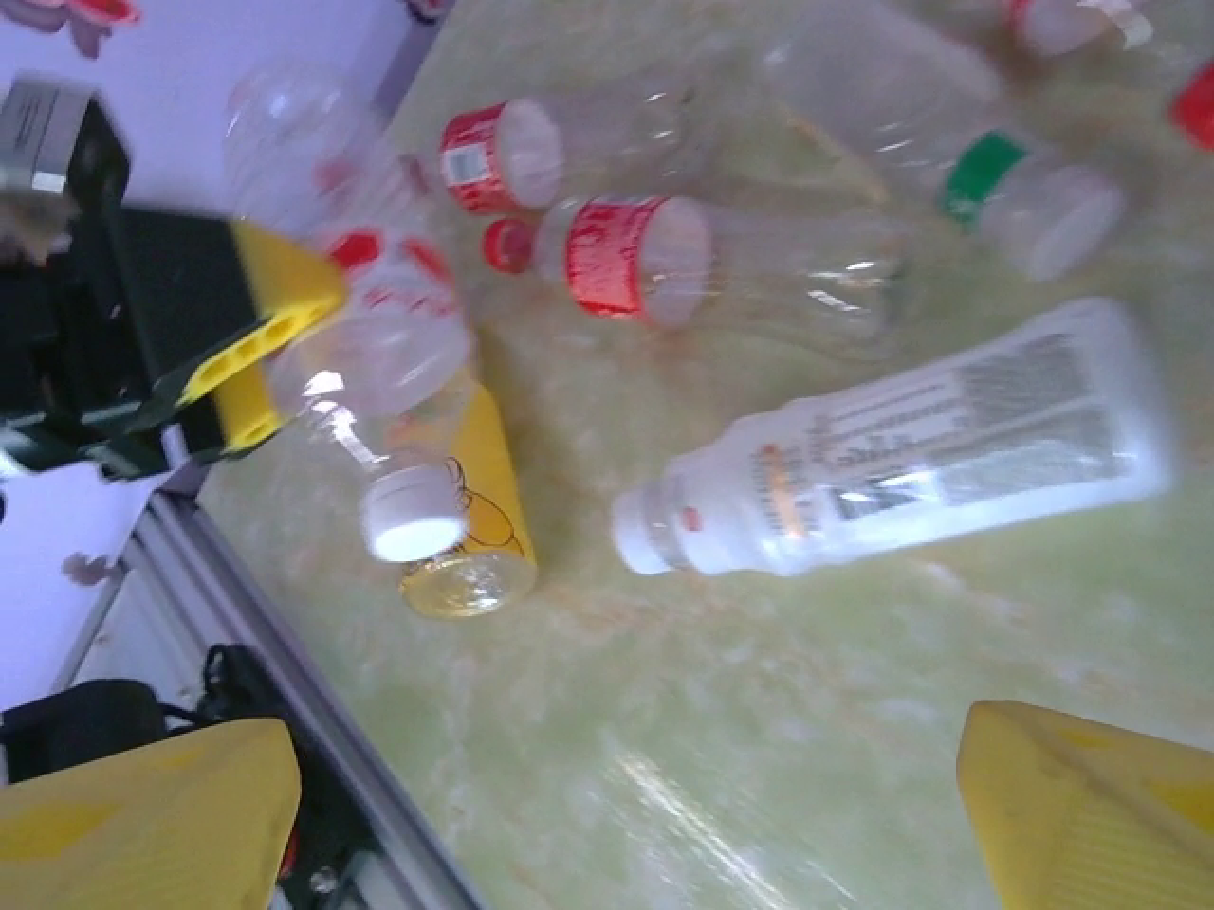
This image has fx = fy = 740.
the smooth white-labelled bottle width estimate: 5.9 cm.
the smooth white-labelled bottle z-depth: 24.2 cm.
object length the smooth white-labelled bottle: 19.7 cm.
